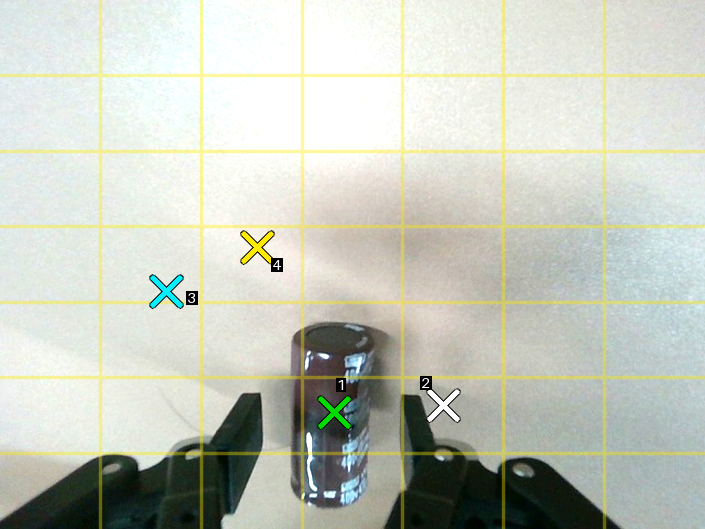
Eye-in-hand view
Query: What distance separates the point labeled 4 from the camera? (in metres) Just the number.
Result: 0.163
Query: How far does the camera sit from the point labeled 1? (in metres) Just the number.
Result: 0.143
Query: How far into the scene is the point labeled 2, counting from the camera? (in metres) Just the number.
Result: 0.169
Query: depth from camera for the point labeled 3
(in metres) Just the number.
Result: 0.172
